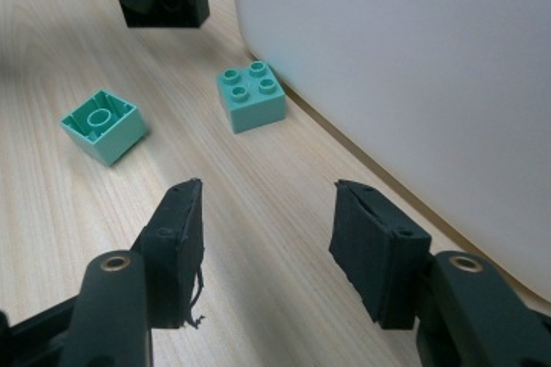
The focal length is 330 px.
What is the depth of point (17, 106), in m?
0.229
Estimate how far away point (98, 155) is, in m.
0.177
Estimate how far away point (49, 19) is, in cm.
29.5
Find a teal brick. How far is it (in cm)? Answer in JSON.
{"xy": [103, 126], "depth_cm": 17.8}
